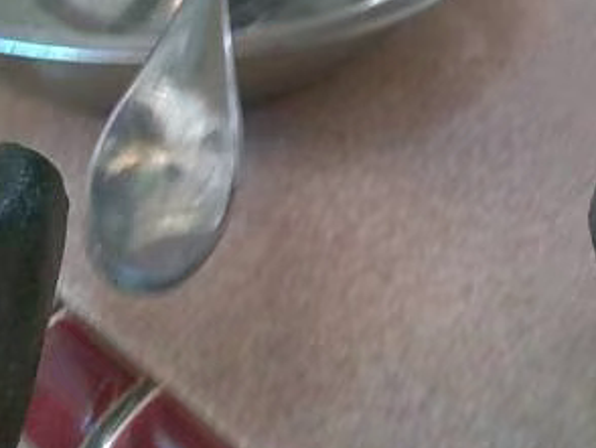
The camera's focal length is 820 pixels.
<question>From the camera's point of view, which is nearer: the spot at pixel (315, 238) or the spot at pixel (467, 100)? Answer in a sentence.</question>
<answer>In this photo, of the spot at pixel (315, 238) and the spot at pixel (467, 100), the one closer to the camera is the spot at pixel (315, 238).</answer>
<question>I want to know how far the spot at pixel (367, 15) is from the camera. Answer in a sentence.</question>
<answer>The spot at pixel (367, 15) is at a depth of 134 mm.</answer>
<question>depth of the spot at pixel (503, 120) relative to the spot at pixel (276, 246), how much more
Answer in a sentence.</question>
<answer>How much farther the spot at pixel (503, 120) is than the spot at pixel (276, 246) from the camera: 26 mm.</answer>
